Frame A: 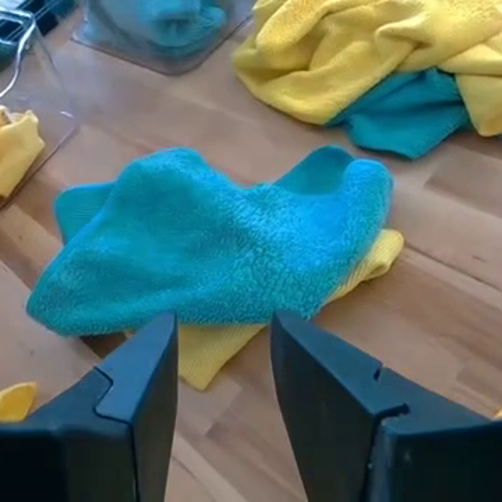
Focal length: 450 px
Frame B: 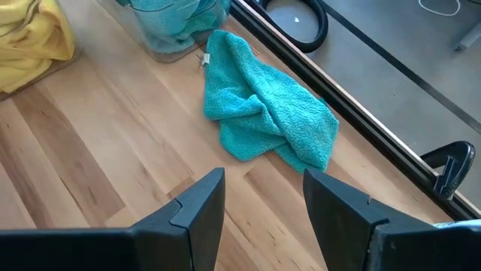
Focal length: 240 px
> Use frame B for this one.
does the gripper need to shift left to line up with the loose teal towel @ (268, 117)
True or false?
false
